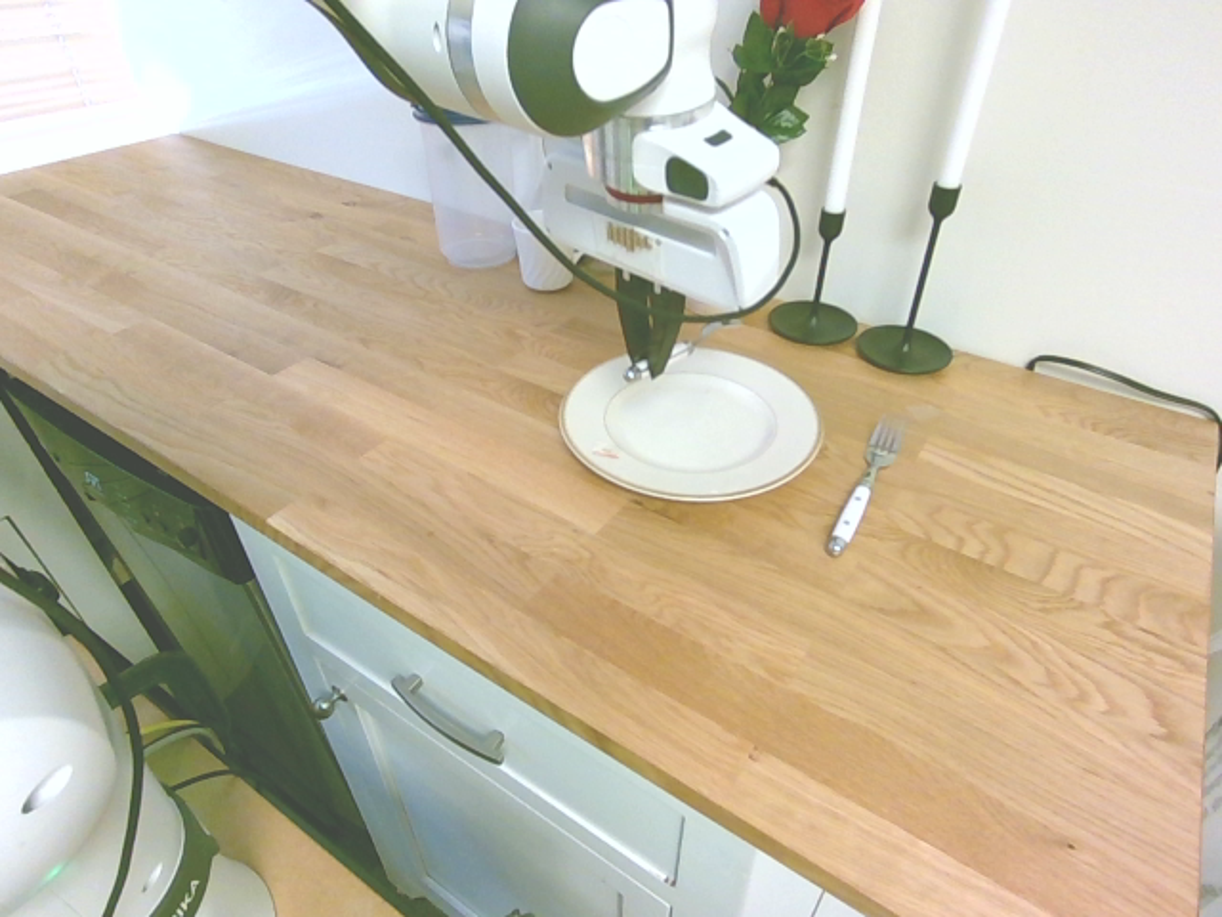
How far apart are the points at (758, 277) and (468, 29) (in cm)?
22.5
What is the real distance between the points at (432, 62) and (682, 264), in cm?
20.1
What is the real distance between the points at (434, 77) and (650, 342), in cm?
25.5
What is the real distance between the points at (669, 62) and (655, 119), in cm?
4.8
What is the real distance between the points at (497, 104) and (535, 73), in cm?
3.7
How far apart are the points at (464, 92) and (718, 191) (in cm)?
15.3
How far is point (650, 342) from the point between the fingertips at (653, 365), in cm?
3.3
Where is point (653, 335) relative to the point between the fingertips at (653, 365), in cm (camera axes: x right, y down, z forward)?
-0.2, -1.9, -3.7
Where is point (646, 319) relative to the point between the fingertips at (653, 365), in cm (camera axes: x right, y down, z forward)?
-0.8, -3.2, -3.2
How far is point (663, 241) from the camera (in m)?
0.52
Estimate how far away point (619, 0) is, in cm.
36.1
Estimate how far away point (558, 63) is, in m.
0.36
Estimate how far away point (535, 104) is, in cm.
37.3
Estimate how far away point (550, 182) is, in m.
0.56
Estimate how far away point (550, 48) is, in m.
0.35
